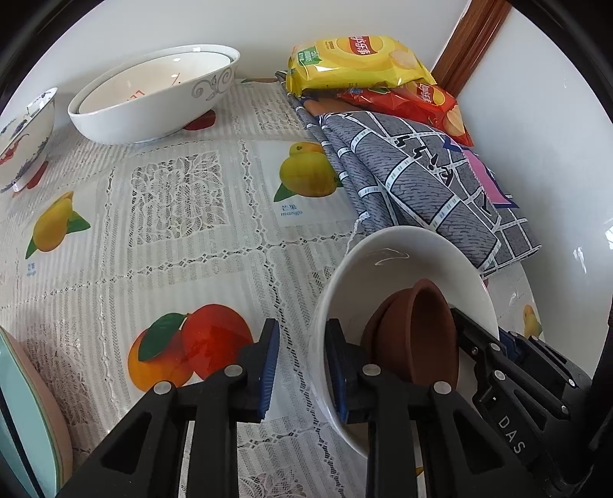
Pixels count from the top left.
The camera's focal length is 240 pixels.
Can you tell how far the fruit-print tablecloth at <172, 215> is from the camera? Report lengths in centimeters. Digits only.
15.3
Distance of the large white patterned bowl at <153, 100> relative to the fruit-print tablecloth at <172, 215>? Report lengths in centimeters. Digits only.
9.7
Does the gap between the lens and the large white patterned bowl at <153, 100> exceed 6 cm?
Yes.
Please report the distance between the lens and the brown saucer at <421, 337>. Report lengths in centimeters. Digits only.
12.2
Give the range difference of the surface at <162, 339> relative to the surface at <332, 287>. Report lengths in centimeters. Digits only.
3.0
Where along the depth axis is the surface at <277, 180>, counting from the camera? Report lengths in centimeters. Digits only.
18.5
